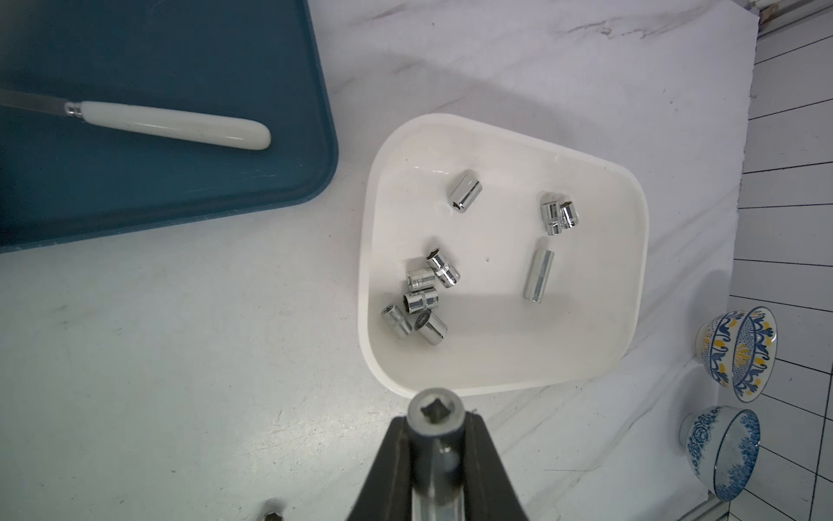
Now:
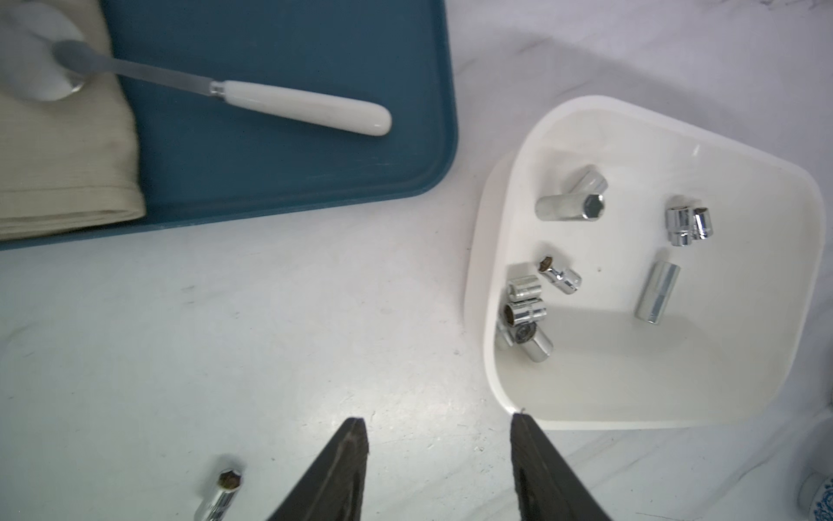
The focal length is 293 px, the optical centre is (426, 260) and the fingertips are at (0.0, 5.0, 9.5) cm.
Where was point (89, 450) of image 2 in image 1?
out of view
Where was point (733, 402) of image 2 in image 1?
[594, 358]
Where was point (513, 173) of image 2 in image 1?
[380, 180]
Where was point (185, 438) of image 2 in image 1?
[67, 464]
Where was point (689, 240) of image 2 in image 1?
[559, 229]
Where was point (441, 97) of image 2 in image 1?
[320, 113]
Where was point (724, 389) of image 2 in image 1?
[589, 349]
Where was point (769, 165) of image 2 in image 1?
[596, 165]
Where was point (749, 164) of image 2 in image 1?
[582, 165]
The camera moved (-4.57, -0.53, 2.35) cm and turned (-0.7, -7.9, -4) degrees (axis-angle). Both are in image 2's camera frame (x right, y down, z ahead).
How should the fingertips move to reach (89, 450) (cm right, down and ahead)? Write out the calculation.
Same point in image 1: out of view, so can't triangulate
Depth by eye ~ 16.1 cm
Right of the camera ~ -18.6 cm
Down from the camera ~ 9.8 cm
From the fingertips = (right, down, depth) - fingertips = (-18.6, 9.8, 16.1) - (0.0, 5.0, 9.5) = (-18.6, 4.8, 6.6) cm
Would the fingertips close on that exact spot? no
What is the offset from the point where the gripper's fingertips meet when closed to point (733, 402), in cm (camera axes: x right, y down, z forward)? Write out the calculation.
Same point in image 1: (594, 358)
Lens distortion: small
Corrected for the turn = (594, 358) rotated by (0.7, 7.9, 4) degrees = (644, 377)
Shift in x = 644 - 733 = -89 px
Pixels from centre = 644 - 426 = 218 px
Depth = (focal length * move right - pixels from centre * move ahead) / shift = (293 * (-4.57) - 218 * 2.35) / (-89) = (-1339.01 - 512.3) / (-89) = -1851.31 / (-89) = 20.8 cm
Right of the camera ~ 21.9 cm
Down from the camera ~ 9.5 cm
From the fingertips = (right, down, depth) - fingertips = (21.9, 9.5, 20.8) - (0.0, 5.0, 9.5) = (21.9, 4.5, 11.3) cm
Would the fingertips close on that exact spot? no
